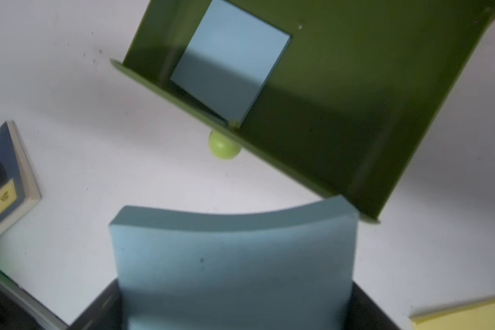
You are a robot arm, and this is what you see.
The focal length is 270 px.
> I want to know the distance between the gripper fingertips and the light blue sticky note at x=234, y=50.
167mm, roughly.
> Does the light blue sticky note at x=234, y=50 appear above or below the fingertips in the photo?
The light blue sticky note at x=234, y=50 appears above the fingertips in the photo.
